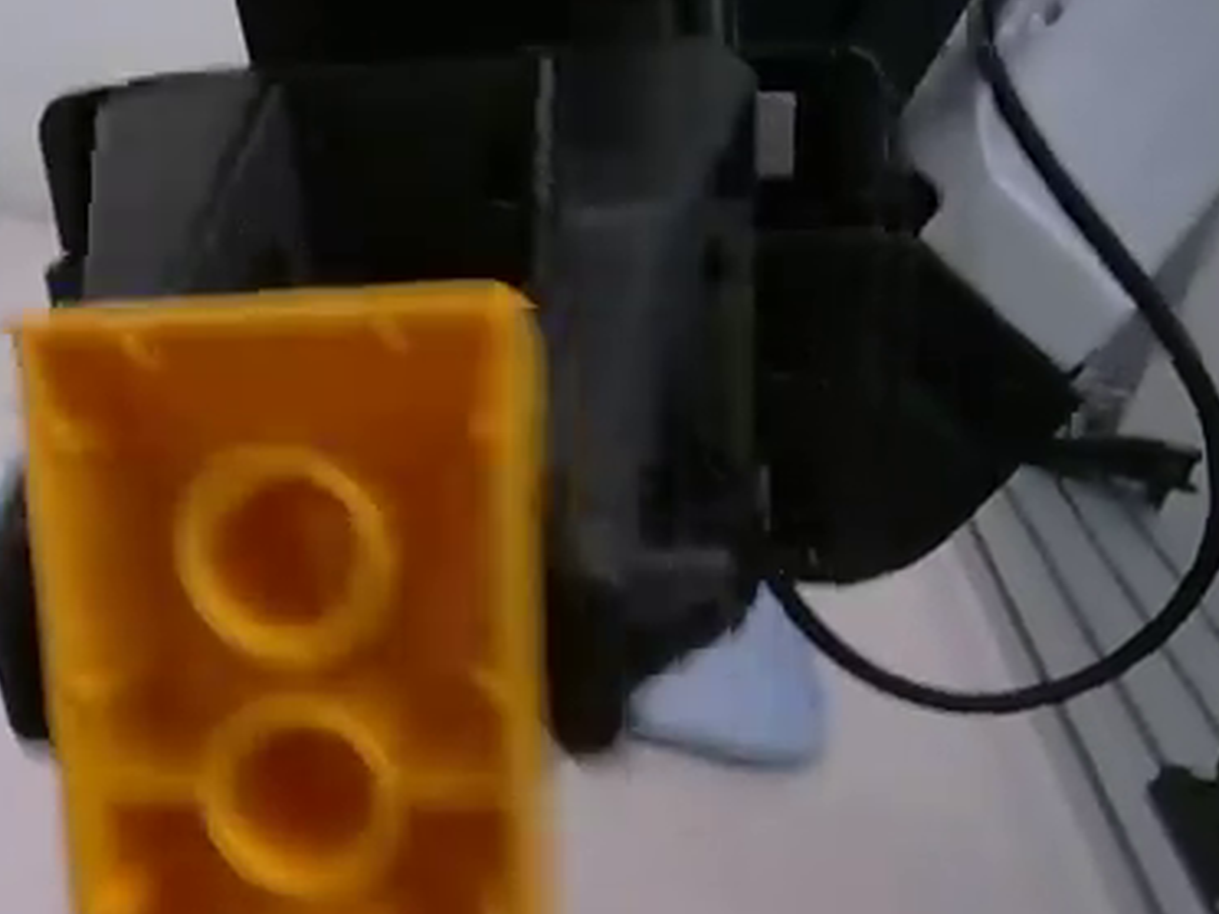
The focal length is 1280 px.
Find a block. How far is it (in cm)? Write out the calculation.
Location: (283, 489)
Opposite edges: (61, 770), (542, 765)
Size in pixels = √((542 - 61)² + (770 - 765)²) = 481 px
Real size ≈ 2.8 cm
Depth = focal length · real size / size in pixels = 1280 · 2.8 / 481 = 7.5 cm
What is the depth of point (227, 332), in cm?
7.5
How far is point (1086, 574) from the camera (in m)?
0.76
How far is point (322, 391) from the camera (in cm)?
7.5
